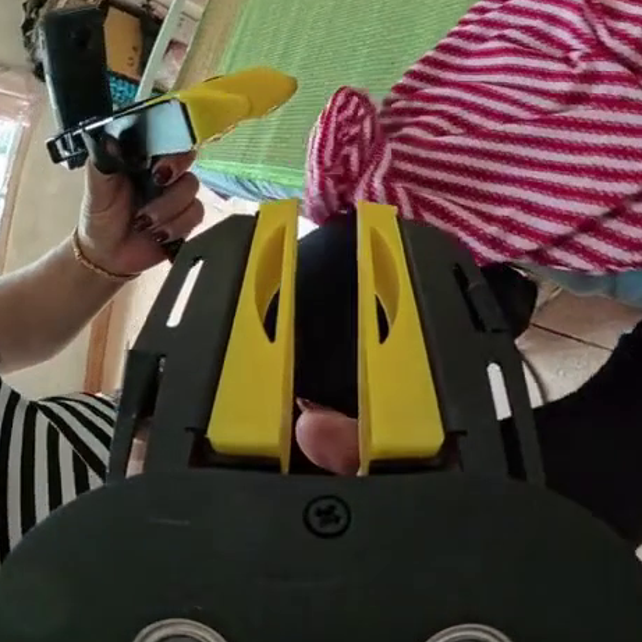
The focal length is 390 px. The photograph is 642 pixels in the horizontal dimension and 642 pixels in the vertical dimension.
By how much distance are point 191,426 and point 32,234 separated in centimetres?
282.0

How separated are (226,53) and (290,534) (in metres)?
0.80

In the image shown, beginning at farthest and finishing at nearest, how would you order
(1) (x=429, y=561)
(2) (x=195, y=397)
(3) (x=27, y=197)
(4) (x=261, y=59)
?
(3) (x=27, y=197) > (4) (x=261, y=59) > (2) (x=195, y=397) > (1) (x=429, y=561)

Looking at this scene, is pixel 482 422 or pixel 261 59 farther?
pixel 261 59

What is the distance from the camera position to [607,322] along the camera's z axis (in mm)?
588

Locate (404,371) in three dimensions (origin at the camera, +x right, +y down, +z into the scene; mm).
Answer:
(16, 10, 76)

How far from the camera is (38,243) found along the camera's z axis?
2173mm

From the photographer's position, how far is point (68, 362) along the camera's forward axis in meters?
2.56

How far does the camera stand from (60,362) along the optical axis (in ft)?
8.30

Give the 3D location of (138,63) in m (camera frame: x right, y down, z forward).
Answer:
(-0.987, -1.296, 1.627)

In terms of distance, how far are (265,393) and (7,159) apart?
2.84 metres

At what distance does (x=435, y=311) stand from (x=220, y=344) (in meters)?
0.04

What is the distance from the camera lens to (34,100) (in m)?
1.73

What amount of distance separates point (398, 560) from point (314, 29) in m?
0.58

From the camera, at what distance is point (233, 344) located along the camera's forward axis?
0.08 meters

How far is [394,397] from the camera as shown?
2.86 inches

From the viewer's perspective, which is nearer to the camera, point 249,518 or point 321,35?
point 249,518

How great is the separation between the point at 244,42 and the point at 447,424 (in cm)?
73.2

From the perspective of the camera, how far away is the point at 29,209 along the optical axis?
2052 millimetres

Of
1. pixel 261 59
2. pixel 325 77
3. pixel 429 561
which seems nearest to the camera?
pixel 429 561

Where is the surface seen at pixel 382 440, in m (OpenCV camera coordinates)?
(0.010, 0.021, 0.068)

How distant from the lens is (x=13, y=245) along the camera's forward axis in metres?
2.09
